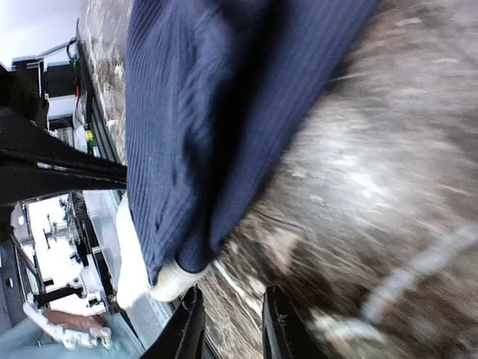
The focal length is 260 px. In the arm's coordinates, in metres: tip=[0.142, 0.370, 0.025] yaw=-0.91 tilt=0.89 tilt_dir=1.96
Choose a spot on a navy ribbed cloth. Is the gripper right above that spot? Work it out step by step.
Navy ribbed cloth: pixel (226, 75)
Going straight down, the gripper lands at: (260, 293)
Error right in the image ≈ 0.012 m, after correcting for the viewing angle (in raw pixels, the point is left of the landing spot)
Error up in the image ≈ 0.083 m
Image right, in the arm's axes = (cos(yaw), sin(yaw)) = (cos(-0.91), sin(-0.91)) = (0.614, -0.790)
Image up, in the arm's axes = (-sin(yaw), cos(yaw)) = (0.790, 0.614)
Move = error right × image right + error up × image up = 0.012 × (0.614, -0.790) + 0.083 × (0.790, 0.614) = (0.073, 0.041) m
Target = tip + move = (0.142, 0.370) + (0.073, 0.041) = (0.215, 0.411) m
Length of the move = √(0.073² + 0.041²) = 0.084 m
Lined up (within 0.02 m)? 0.084 ≥ 0.02, so no
